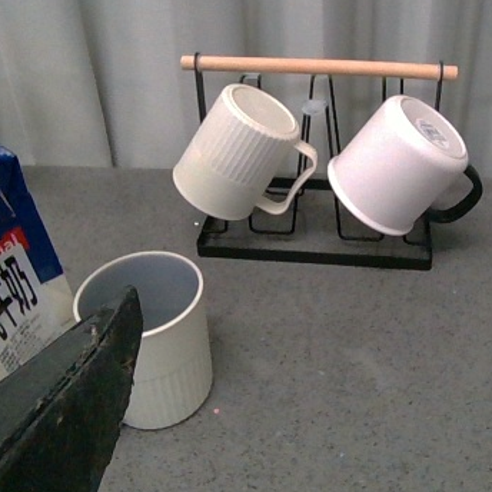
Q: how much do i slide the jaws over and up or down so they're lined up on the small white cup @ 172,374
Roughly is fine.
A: Left by 10cm, then down by 23cm
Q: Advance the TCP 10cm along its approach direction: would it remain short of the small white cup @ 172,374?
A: Yes
